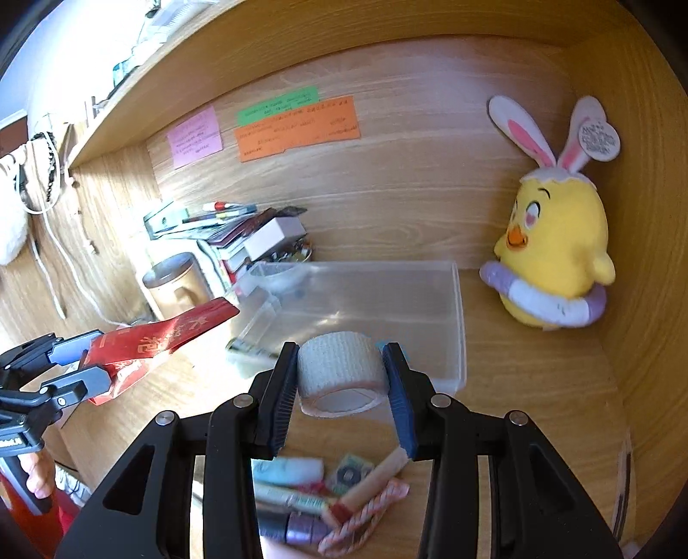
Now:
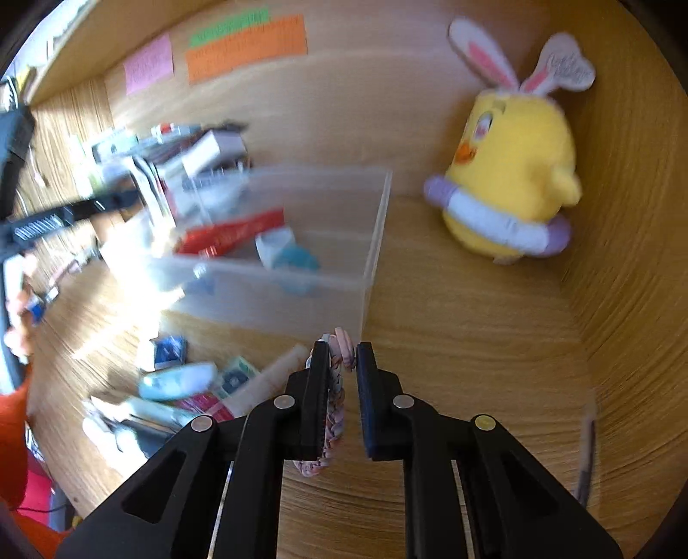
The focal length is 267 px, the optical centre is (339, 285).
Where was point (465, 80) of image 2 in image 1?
[507, 157]
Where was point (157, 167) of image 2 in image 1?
[220, 250]
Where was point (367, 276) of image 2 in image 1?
[461, 378]
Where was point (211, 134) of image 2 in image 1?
[274, 221]
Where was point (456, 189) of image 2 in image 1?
[513, 279]
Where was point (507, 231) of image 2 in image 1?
[557, 313]
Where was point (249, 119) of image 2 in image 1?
[306, 201]
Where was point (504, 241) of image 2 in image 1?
[555, 321]
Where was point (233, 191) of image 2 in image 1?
[303, 278]
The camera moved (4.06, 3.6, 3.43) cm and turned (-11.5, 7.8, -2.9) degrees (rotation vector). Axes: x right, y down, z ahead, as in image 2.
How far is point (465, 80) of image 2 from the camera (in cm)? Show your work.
Same point in image 1: (507, 157)
Lens distortion: too large to triangulate
Depth: about 22.7 cm
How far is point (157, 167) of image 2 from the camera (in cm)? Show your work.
Same point in image 1: (220, 250)
Lens distortion: too large to triangulate
Depth: about 29.3 cm
